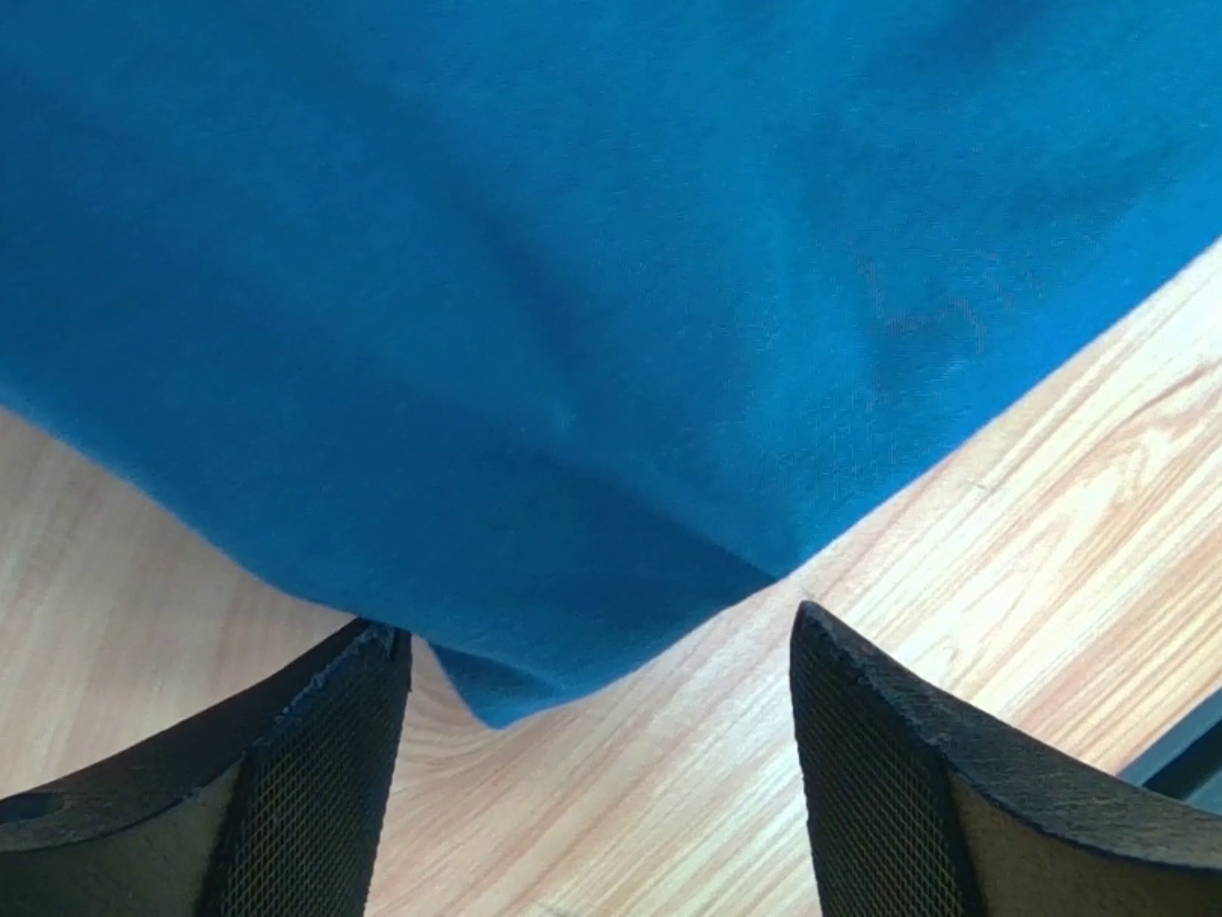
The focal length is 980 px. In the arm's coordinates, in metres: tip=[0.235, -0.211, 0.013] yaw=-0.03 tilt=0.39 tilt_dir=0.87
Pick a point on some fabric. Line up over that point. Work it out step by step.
Fabric: at (521, 259)
Spot straight below the gripper: (591, 614)
Gap right in the image ≈ -0.009 m
Gap up in the image ≈ 0.057 m
Image right, in the arm's axes = (cos(yaw), sin(yaw)) = (cos(-0.03), sin(-0.03)) = (1.000, -0.030)
Image up, in the arm's axes = (-sin(yaw), cos(yaw)) = (0.030, 1.000)
Move = gap right × image right + gap up × image up = -0.009 × (1.000, -0.030) + 0.057 × (0.030, 1.000) = (-0.007, 0.057) m
Goal = tip + move = (0.235, -0.211) + (-0.007, 0.057) = (0.228, -0.154) m
Length of the move = √((-0.007)² + 0.057²) = 0.057 m
Lined up before moving (within 0.02 m)? 0.057 ≥ 0.02, so no
